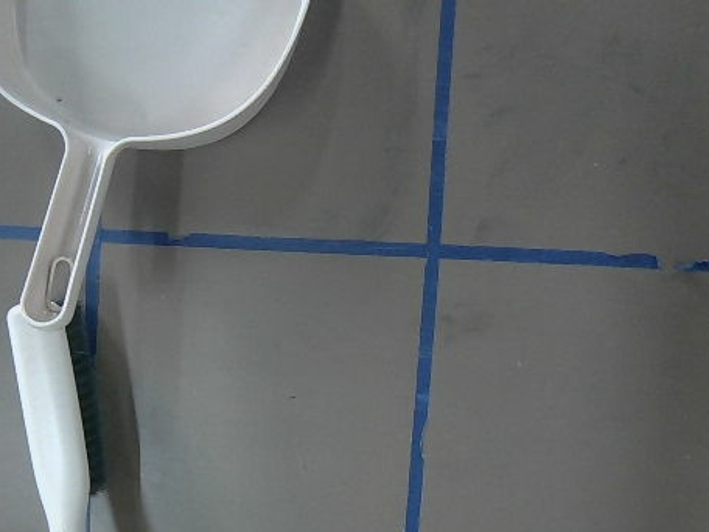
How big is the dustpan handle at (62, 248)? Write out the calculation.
Real size ~ 12.4 cm
Opposite edges: (42, 326), (91, 139)
Size in pixels = sqrt((91 - 42)**2 + (326 - 139)**2) = 193 px
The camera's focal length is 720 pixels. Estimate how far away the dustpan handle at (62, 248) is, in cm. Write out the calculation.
Depth = focal length * real size / size in pixels = 720 * 12.4 / 193 = 46.3 cm
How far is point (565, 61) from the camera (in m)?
0.49
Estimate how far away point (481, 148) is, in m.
0.50
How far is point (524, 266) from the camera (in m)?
0.51
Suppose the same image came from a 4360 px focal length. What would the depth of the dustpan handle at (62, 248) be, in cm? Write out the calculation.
Depth = focal length * real size / size in pixels = 4360 * 12.4 / 193 = 280.1 cm
